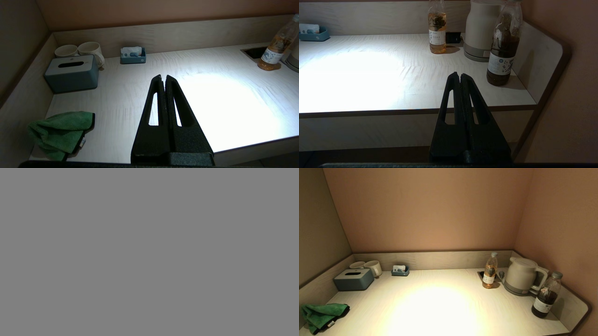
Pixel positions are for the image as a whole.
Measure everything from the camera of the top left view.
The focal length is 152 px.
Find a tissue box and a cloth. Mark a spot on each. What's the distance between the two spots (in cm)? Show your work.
Tissue box: at (71, 72), depth ≈ 51.3 cm
Cloth: at (62, 131), depth ≈ 39.8 cm
Difference in the image plane ≈ 17.2 cm
Depth difference = 51.3 − 39.8 = 11.5 cm
Straight-line distance = √(difference in the image plane² + depth difference²) = √(17.2² + 11.5²) = 20.7 cm
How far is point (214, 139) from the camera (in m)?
0.436
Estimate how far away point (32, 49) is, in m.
0.488
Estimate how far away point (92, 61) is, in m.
0.565
